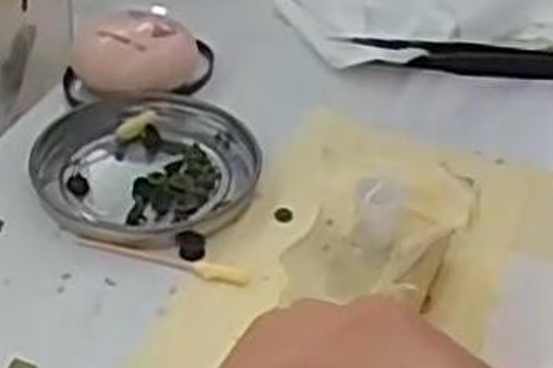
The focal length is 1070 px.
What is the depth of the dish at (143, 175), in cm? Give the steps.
Edges: (27, 167), (262, 167)
Actual span ≈ 8.3 cm
Apparent span = 262 − 27 = 235 px
Distance = focal length × actual span ÷ apparent span = 1070 × 8.3 ÷ 235 = 37.8 cm
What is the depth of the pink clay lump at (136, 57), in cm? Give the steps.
Edges: (71, 57), (203, 57)
Actual span ≈ 5.1 cm
Apparent span = 203 − 71 = 132 px
Distance = focal length × actual span ÷ apparent span = 1070 × 5.1 ÷ 132 = 41.3 cm
